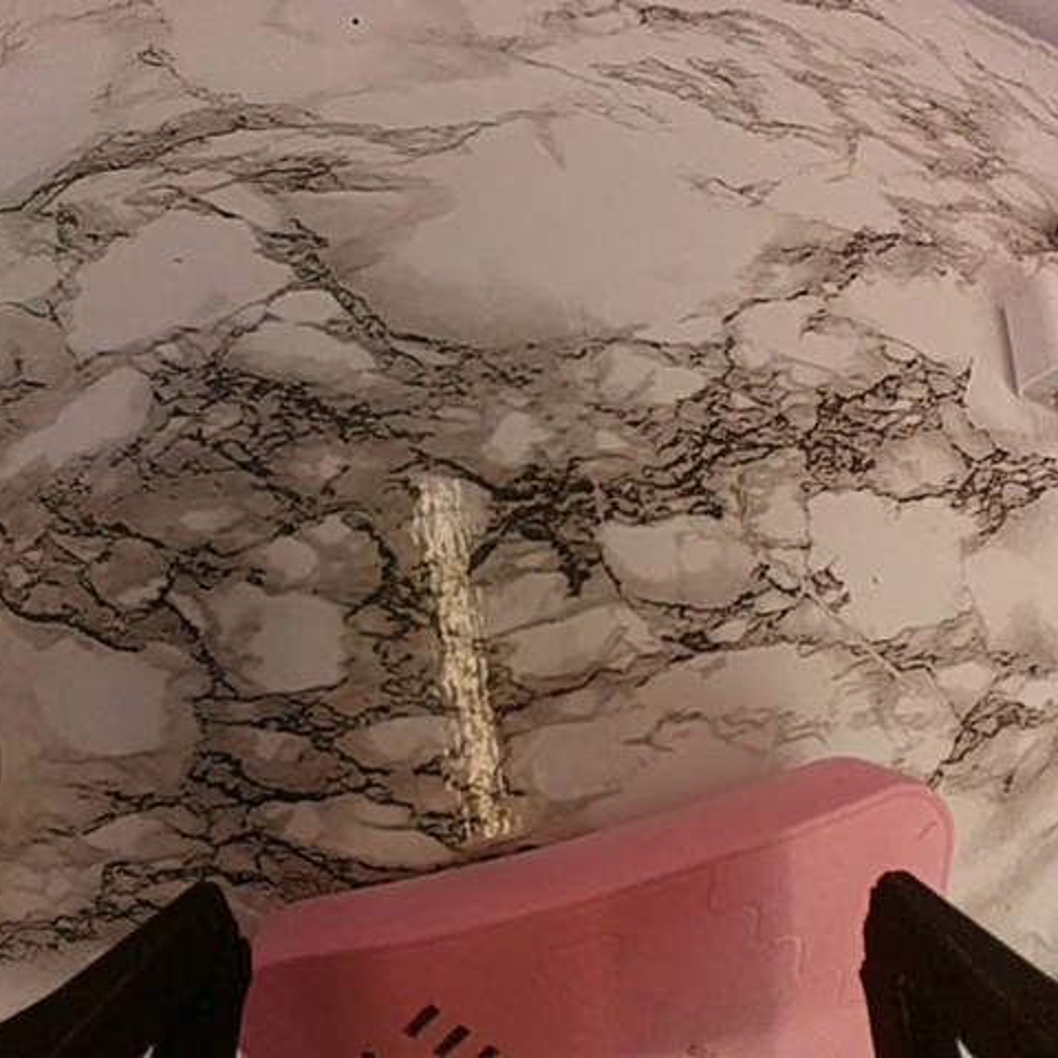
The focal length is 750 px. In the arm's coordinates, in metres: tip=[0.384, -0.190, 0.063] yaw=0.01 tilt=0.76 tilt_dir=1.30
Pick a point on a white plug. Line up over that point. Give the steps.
White plug: at (1056, 320)
Going straight down, the gripper lands at: (526, 909)
Offset right in the picture ≈ 0.191 m
Offset up in the picture ≈ 0.155 m
Picture right, in the arm's axes = (cos(yaw), sin(yaw)) = (cos(0.01), sin(0.01)) = (1.000, 0.010)
Picture up, in the arm's axes = (-sin(yaw), cos(yaw)) = (-0.010, 1.000)
Move = offset right × picture right + offset up × picture up = 0.191 × (1.000, 0.010) + 0.155 × (-0.010, 1.000) = (0.189, 0.157) m
Goal = tip + move = (0.384, -0.190) + (0.189, 0.157) = (0.573, -0.033) m
Distance to move = √(0.189² + 0.157²) = 0.246 m
Lined up before moving (within 0.02 m)? 0.246 ≥ 0.02, so no
